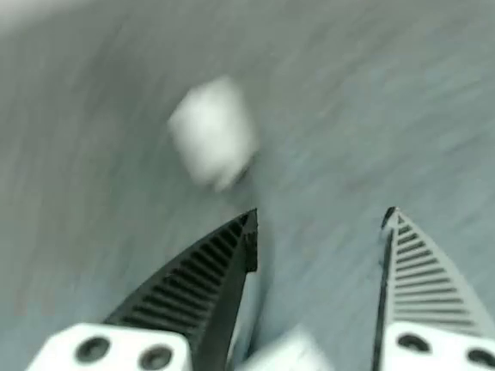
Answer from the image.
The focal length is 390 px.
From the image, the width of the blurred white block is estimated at 5.2cm.
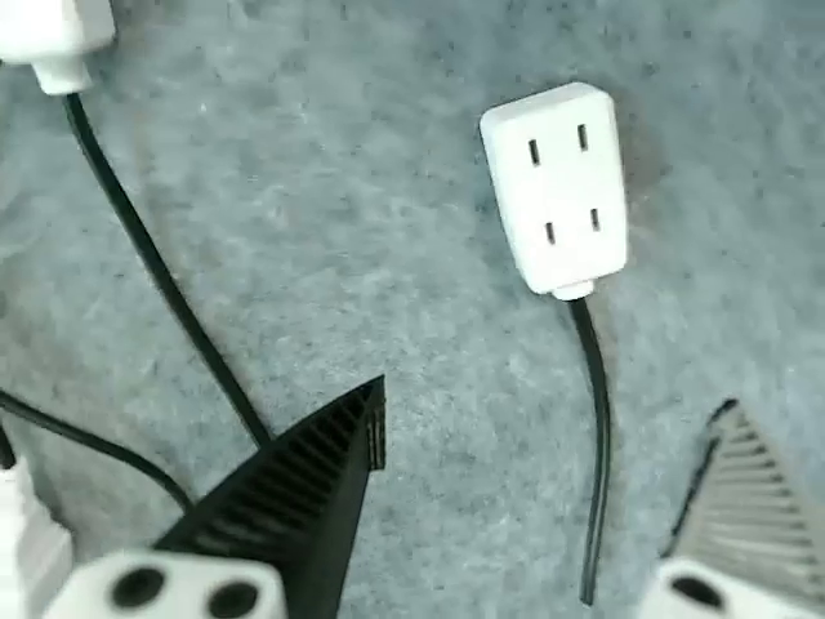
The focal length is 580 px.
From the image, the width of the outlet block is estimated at 3.1cm.
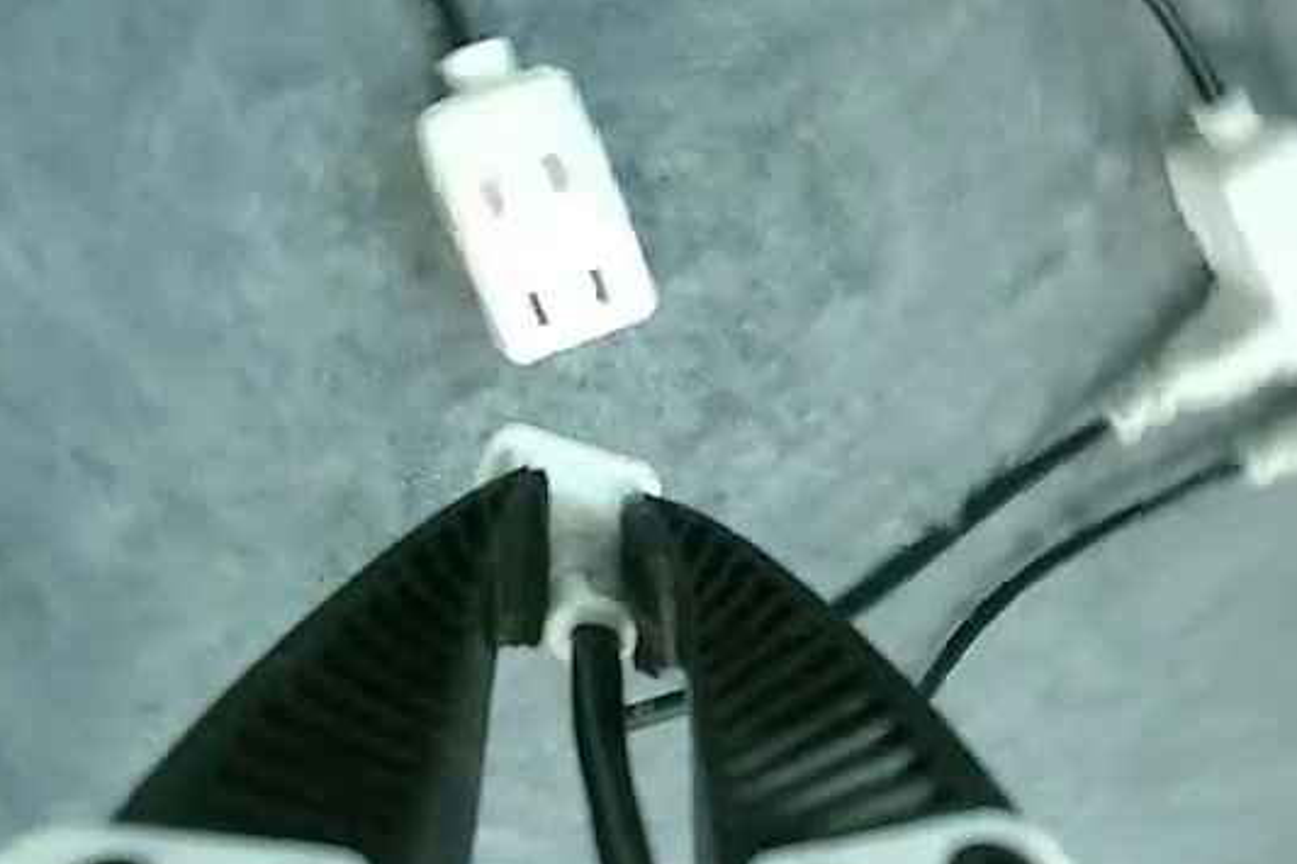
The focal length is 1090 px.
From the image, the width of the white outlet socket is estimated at 3.1cm.
